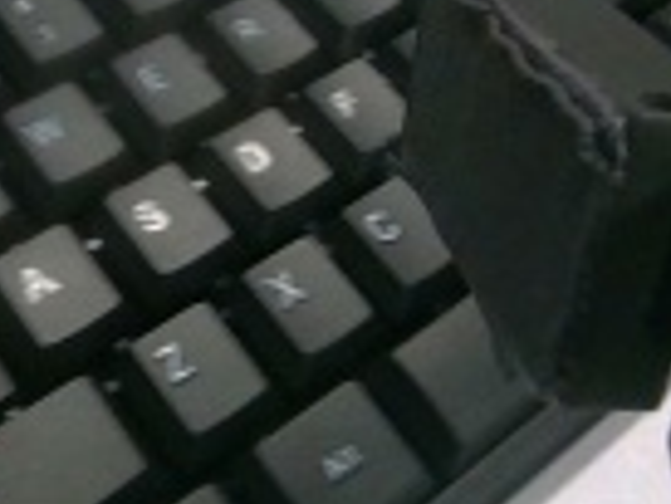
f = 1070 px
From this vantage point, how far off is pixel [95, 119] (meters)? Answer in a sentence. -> Relative to the camera, pixel [95, 119] sits at a depth of 0.149 m.
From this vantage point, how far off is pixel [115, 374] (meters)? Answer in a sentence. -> Relative to the camera, pixel [115, 374] sits at a depth of 0.138 m.
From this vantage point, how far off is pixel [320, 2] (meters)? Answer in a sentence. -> Relative to the camera, pixel [320, 2] sits at a depth of 0.173 m.
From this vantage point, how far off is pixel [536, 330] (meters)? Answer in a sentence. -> Relative to the camera, pixel [536, 330] sits at a depth of 0.090 m.
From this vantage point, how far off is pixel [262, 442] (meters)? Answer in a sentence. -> Relative to the camera, pixel [262, 442] sits at a depth of 0.137 m.
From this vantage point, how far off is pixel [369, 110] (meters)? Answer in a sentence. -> Relative to the camera, pixel [369, 110] sits at a depth of 0.165 m.
